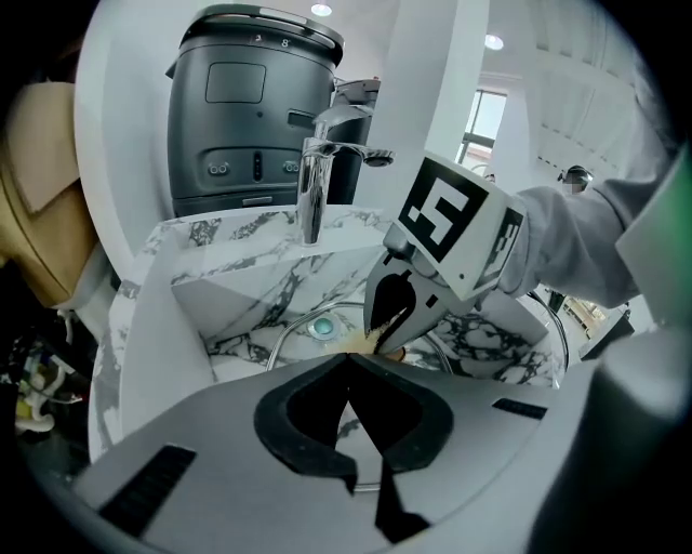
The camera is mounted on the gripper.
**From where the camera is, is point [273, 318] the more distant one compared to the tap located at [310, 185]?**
yes

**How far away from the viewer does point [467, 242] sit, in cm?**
7.7 centimeters

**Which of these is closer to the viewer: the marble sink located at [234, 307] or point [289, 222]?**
the marble sink located at [234, 307]

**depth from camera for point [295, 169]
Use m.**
0.510 meters

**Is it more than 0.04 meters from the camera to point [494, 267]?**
yes

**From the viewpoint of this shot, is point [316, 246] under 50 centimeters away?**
yes

